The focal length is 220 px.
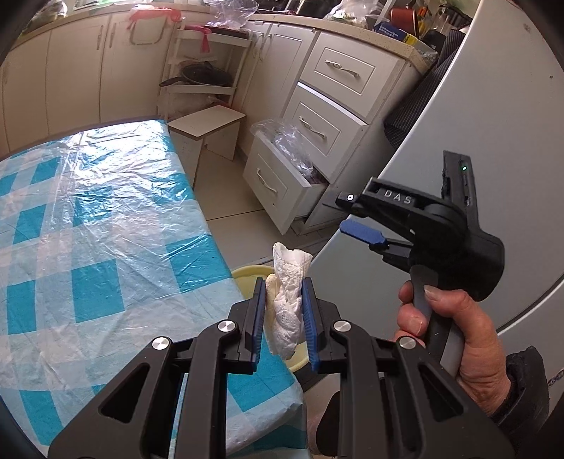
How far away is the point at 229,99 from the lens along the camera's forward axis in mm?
975

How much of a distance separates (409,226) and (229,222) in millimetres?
733

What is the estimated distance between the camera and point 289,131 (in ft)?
2.251

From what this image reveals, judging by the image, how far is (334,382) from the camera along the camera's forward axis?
1.755 ft

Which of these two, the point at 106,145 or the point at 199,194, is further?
the point at 199,194

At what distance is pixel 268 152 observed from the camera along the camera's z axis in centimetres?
70.2

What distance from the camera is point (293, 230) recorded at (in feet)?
2.934

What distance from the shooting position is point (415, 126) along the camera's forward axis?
289 millimetres

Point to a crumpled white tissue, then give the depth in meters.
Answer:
[287,300], 0.114 meters

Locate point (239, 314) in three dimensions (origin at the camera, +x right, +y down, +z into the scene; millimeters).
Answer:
(-18, 37, 89)

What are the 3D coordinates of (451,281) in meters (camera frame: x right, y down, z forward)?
(0.125, 0.038, 0.121)

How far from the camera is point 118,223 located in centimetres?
18.7

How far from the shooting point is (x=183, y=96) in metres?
0.841

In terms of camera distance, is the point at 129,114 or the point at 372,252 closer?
the point at 372,252

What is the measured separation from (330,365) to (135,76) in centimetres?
132.5

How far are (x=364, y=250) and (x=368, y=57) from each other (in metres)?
0.509

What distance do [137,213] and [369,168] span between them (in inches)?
25.88

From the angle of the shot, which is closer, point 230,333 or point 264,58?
point 230,333
